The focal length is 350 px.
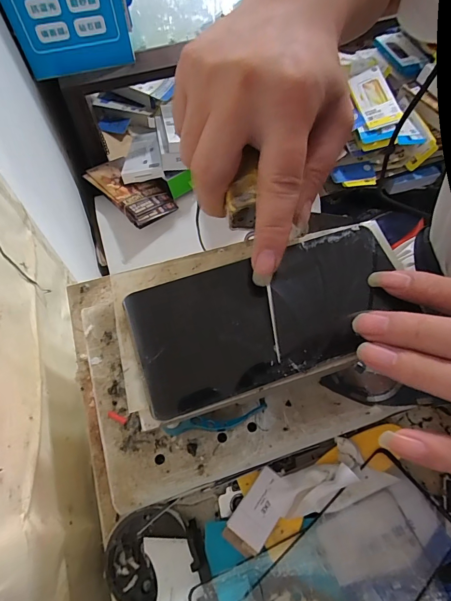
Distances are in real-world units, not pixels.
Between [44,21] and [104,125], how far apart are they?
0.421 m

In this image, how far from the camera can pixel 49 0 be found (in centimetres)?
65.0

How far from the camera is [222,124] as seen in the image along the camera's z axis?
179mm

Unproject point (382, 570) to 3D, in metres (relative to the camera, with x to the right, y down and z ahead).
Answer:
(0.104, 0.179, 0.235)

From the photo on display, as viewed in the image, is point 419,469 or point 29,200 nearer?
point 419,469

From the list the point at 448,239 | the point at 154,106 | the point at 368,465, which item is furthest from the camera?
the point at 154,106

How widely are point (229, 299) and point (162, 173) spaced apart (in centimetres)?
73.0

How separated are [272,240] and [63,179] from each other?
0.817 meters

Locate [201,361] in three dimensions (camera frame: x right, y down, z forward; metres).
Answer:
(-0.012, 0.032, 0.183)

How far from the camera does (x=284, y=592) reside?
22.9cm

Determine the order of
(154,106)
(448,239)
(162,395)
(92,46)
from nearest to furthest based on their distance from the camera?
(162,395) < (448,239) < (92,46) < (154,106)

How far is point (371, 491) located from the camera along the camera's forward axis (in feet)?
0.846

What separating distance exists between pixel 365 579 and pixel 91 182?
35.52 inches

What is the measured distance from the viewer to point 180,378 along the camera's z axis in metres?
0.179

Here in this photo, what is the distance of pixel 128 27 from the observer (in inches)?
31.27

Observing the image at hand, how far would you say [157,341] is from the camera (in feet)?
0.613

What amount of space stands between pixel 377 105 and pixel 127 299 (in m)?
0.996

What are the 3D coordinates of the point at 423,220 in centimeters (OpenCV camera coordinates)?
(63.1, -25.6, 112.9)

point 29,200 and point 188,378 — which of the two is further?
point 29,200

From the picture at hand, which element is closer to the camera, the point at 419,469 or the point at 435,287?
the point at 435,287

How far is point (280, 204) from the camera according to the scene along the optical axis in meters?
0.182

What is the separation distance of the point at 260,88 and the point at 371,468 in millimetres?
261

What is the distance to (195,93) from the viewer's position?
187 millimetres
